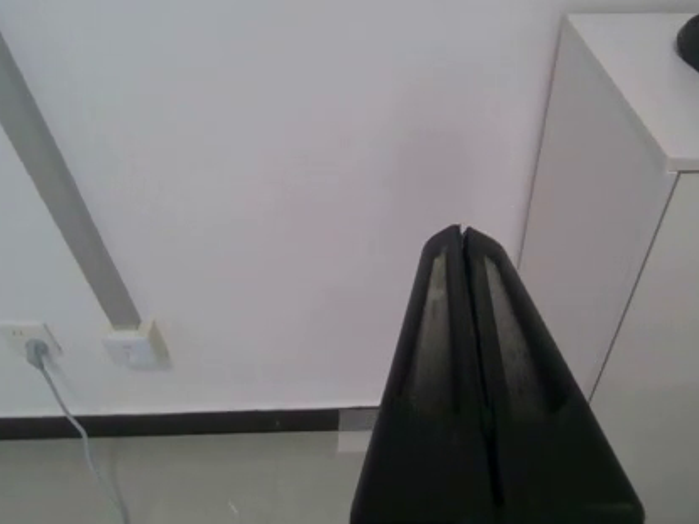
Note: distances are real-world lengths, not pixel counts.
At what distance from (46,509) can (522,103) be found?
2.814ft

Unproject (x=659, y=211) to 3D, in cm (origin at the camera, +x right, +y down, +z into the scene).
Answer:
(17.2, -2.8, 28.6)

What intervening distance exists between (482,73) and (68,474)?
0.826 metres

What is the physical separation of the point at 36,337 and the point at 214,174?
0.369 meters

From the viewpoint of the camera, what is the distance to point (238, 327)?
2.408 feet

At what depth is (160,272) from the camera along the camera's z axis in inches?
26.41

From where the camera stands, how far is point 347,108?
52.6 centimetres

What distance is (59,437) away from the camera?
0.903m

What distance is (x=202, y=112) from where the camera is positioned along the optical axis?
0.534 meters

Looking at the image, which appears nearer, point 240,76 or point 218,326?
point 240,76

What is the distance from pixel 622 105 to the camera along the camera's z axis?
0.331m

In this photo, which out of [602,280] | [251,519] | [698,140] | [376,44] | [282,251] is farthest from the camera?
[251,519]

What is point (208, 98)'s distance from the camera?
0.525 metres

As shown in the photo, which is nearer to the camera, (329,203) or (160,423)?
(329,203)

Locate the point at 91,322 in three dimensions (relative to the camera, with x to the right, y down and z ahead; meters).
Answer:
(-0.323, 0.077, 0.731)

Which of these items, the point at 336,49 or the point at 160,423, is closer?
the point at 336,49

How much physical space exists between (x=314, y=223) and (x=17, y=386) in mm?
529

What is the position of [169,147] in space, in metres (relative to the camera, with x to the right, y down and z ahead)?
(-0.175, -0.112, 0.560)

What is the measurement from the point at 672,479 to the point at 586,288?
278 millimetres

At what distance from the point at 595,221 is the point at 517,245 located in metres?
0.237

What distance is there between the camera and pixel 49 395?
84.0cm

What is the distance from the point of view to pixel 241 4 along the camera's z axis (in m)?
0.471

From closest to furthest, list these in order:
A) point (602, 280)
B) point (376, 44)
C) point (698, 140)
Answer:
point (698, 140) < point (602, 280) < point (376, 44)
